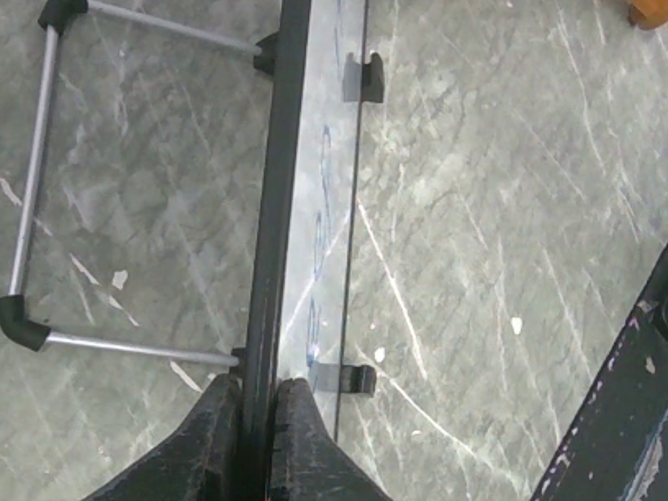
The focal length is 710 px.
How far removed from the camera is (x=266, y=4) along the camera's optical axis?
37.4 centimetres

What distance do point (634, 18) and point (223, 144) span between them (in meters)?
0.38

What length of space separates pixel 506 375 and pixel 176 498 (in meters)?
0.36

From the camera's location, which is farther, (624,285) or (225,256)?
(624,285)

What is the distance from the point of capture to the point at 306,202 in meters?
0.15

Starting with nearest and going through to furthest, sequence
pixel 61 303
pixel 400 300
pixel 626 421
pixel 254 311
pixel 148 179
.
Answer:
pixel 254 311 → pixel 61 303 → pixel 148 179 → pixel 400 300 → pixel 626 421

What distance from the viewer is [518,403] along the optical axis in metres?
0.42

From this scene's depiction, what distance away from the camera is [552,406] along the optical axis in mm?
435

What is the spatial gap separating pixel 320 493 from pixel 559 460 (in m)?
0.38

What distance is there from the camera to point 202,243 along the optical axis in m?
0.33

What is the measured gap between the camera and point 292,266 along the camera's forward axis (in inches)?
5.36

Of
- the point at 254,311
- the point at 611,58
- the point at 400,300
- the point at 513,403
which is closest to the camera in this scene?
the point at 254,311

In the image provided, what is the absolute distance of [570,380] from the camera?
17.67 inches

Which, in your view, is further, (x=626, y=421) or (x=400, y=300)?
(x=626, y=421)

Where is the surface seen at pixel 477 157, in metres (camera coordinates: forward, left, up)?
(0.442, -0.086, 0.055)

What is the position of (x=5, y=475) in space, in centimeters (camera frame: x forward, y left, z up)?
(25.9, 12.7, -8.7)

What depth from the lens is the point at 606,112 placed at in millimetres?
528

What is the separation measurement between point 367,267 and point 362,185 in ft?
0.15

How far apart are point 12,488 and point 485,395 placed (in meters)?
0.26

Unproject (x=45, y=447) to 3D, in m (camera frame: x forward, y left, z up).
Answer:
(0.269, 0.115, -0.078)

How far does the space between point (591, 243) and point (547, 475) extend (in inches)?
6.35

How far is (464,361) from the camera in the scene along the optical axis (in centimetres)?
40.2
